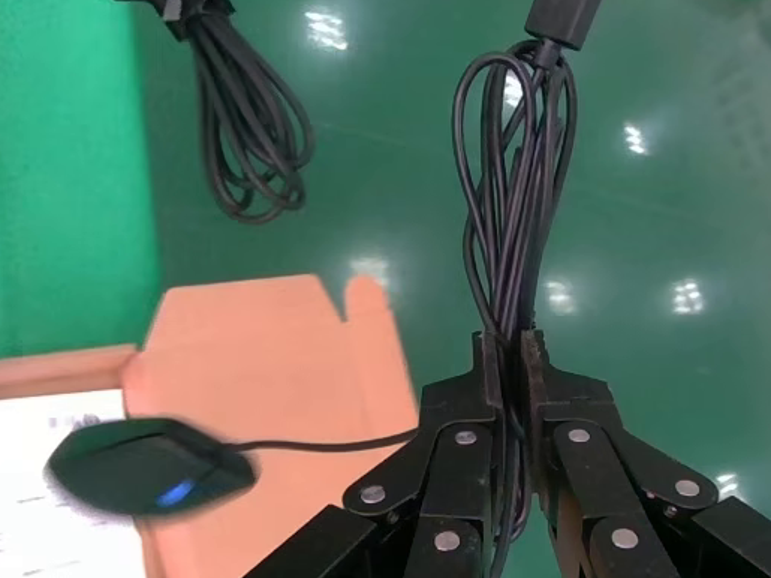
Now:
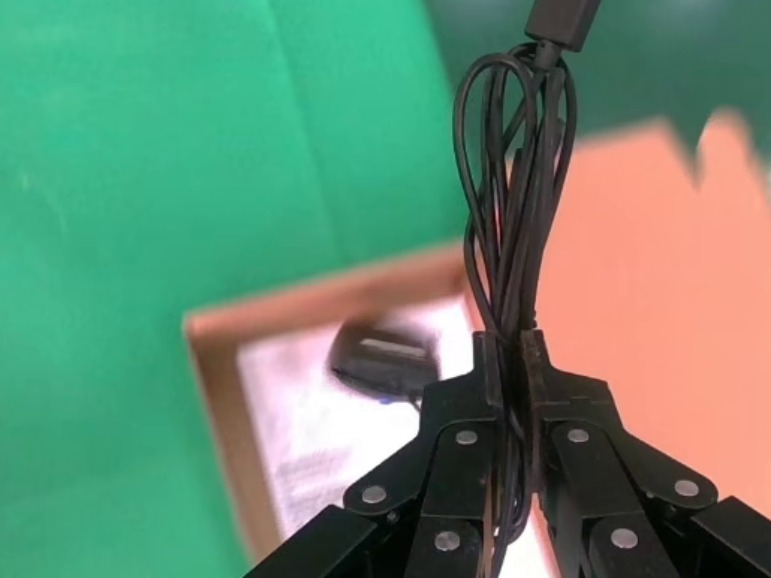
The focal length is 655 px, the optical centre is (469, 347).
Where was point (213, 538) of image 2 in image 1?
out of view
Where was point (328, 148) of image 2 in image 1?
[19, 246]
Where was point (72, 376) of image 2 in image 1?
out of view
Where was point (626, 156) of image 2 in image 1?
[276, 295]
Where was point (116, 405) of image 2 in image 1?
out of view
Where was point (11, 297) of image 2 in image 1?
out of view
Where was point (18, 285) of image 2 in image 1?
out of view
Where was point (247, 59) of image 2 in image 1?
out of view
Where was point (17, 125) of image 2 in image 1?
out of view
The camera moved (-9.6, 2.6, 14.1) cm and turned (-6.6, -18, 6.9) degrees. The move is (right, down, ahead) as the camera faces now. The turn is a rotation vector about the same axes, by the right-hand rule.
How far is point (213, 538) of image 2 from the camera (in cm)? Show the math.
Match in image 1: out of view, so can't triangulate
Depth ~ 35.7 cm
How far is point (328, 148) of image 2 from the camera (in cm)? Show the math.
Match in image 1: (19, 246)
Lens distortion: small
With the camera's turn undone = (19, 246) rotated by (6.6, 18, -6.9) degrees = (258, 224)
Disparity in y = 224 - 148 = 76 px
Pixels from centre = 224 - 347 = -123 px
Depth = (focal length * move down - pixels from centre * move ahead) / disparity = (655 * 2.6 - (-123) * 14.1) / 76 = (1703 - (-1734.3)) / 76 = 3437.3 / 76 = 45.2 cm
